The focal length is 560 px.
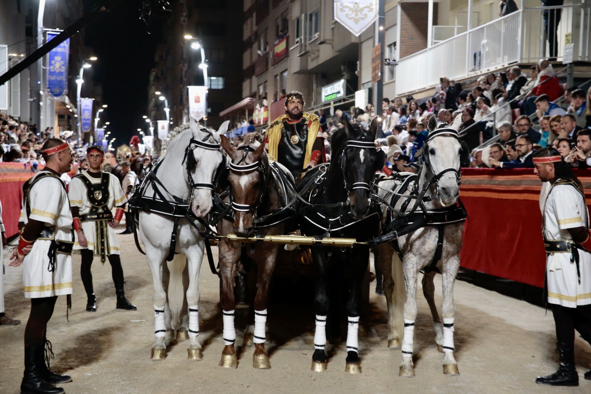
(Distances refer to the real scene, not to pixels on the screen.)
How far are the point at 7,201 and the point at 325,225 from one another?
434 inches

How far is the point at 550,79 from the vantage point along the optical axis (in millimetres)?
11953

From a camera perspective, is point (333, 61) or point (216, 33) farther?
point (216, 33)

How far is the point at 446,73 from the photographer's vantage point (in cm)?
1812

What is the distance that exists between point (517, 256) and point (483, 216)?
1264 mm

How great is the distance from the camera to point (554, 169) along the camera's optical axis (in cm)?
532

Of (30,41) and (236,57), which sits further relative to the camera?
(236,57)

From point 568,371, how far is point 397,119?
13387 mm

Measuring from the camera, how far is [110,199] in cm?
830

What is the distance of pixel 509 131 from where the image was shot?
10680mm

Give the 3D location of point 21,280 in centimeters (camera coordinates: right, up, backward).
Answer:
(-503, -153, -1021)

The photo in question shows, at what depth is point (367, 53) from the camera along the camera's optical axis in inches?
960

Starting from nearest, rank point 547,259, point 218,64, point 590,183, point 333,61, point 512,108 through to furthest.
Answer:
point 547,259 < point 590,183 < point 512,108 < point 333,61 < point 218,64

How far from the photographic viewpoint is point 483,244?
980 cm

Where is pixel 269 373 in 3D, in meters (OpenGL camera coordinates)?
(-0.26, -1.78, -5.64)

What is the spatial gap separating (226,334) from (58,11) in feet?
189

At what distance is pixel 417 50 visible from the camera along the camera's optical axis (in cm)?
2172

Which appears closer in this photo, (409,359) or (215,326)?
(409,359)

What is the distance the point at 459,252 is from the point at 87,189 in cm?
543

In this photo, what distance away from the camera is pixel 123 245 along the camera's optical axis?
51.5 feet

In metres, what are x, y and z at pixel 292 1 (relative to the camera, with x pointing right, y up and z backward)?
(-0.21, 12.58, -35.75)

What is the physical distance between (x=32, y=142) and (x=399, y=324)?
1959cm

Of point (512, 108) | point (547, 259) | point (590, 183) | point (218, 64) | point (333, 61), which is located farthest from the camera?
point (218, 64)
